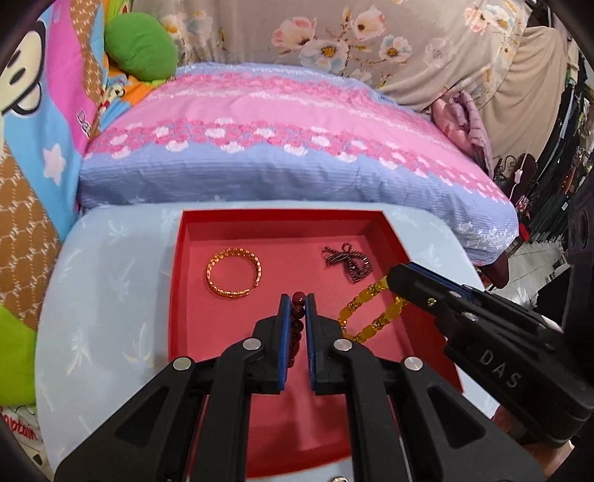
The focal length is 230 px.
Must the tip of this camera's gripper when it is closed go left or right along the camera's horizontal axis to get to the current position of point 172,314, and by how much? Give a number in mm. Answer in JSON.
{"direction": "left", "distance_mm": 96}

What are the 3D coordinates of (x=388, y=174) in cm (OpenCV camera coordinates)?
(17.0, -12.3, 38.8)

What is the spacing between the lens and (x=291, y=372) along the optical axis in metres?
0.182

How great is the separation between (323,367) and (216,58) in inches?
43.93

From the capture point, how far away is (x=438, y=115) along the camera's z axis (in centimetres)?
87.5

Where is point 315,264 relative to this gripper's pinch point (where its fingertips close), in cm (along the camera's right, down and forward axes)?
(2.1, -0.7, 13.3)

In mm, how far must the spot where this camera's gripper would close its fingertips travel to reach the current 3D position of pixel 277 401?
111

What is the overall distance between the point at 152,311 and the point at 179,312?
47mm

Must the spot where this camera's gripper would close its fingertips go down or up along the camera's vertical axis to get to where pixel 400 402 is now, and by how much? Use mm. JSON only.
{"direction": "down", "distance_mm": 17}

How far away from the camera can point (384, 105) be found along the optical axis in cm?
82.0

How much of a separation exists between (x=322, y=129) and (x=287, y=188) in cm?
19.0

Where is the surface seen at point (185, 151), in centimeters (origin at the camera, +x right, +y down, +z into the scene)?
(-17.0, -13.7, 30.1)

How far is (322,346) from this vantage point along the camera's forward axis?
7.9 cm

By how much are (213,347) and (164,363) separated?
5.1cm

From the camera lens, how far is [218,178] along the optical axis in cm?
32.0

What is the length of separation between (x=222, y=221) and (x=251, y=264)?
0.057 m

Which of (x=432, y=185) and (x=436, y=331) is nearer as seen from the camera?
(x=436, y=331)

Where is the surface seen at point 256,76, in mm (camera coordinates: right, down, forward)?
(-147, -599, 667)

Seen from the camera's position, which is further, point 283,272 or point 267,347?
point 283,272

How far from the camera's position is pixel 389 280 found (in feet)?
0.447

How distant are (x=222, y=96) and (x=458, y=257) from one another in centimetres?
64.0

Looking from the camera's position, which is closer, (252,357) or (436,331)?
(252,357)

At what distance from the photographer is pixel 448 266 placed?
0.310m

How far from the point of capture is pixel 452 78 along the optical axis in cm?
71.8

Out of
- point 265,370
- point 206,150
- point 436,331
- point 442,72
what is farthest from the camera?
point 442,72

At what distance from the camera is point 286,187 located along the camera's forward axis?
35.4 centimetres

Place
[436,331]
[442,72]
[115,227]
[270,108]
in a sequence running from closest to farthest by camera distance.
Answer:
[436,331]
[115,227]
[270,108]
[442,72]
